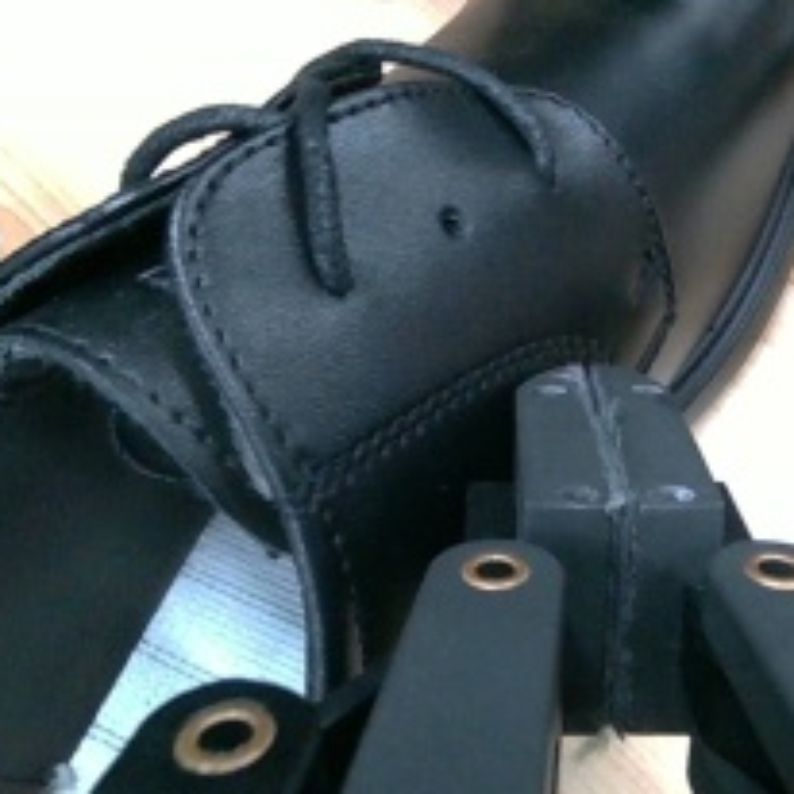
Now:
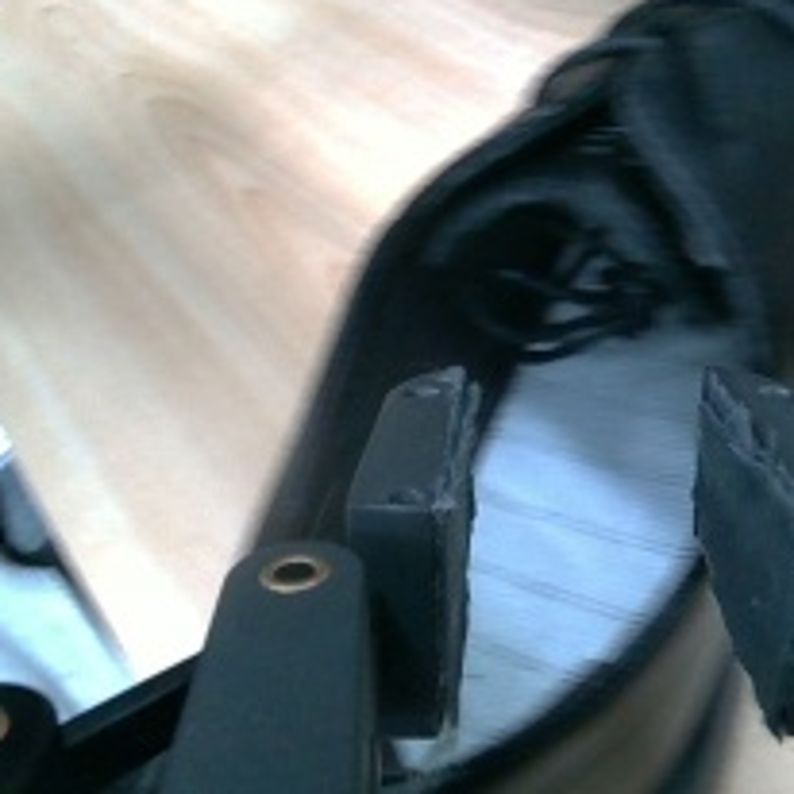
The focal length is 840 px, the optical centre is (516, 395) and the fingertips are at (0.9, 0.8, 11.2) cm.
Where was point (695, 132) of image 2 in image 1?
[275, 287]
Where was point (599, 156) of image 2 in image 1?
[164, 293]
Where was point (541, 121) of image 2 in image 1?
[99, 221]
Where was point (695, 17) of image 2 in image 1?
[357, 90]
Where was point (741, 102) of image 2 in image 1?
[373, 234]
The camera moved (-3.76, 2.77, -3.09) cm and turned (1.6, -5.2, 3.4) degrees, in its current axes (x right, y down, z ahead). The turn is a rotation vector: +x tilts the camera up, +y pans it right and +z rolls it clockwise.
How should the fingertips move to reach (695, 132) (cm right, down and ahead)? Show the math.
In image 1: (275, 287)
Lens distortion: small
With the camera's turn undone = (275, 287) rotated by (-1.6, 5.2, -3.4) degrees = (351, 325)
Parallax in x = 351 - 695 = -344 px
Pixels from centre = 351 - 516 = -165 px
Depth = (focal length * move right - pixels from centre * move ahead) / parallax = (840 * (-3.76) - (-165) * (-3.09)) / (-344) = (-3158.4 - 509.85) / (-344) = -3668.25 / (-344) = 10.7 cm
Right of the camera = (x - centre x) * depth / focal length = (695 - 516) * 10.7 / 840 = 2.3 cm
Down from the camera = (y - centre y) * depth / focal length = (132 - 395) * 10.7 / 840 = -3.4 cm
From the fingertips = (right, down, depth) - fingertips = (2.3, -3.4, 10.7) - (0.9, 0.8, 11.2) = (1.4, -4.2, -0.5) cm
Would the fingertips close on that exact spot? no
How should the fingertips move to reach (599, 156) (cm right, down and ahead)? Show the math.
In image 1: (164, 293)
Lens distortion: small
With the camera's turn undone = (164, 293) rotated by (-1.6, 5.2, -3.4) degrees = (247, 338)
Parallax in x = 247 - 599 = -352 px
Pixels from centre = 247 - 516 = -269 px
Depth = (focal length * move right - pixels from centre * move ahead) / parallax = (840 * (-3.76) - (-269) * (-3.09)) / (-352) = (-3158.4 - 831.21) / (-352) = -3989.61 / (-352) = 11.3 cm
Right of the camera = (x - centre x) * depth / focal length = (599 - 516) * 11.3 / 840 = 1.1 cm
Down from the camera = (y - centre y) * depth / focal length = (156 - 395) * 11.3 / 840 = -3.2 cm
From the fingertips = (right, down, depth) - fingertips = (1.1, -3.2, 11.3) - (0.9, 0.8, 11.2) = (0.2, -4.0, 0.1) cm
Would the fingertips close on that exact spot? no
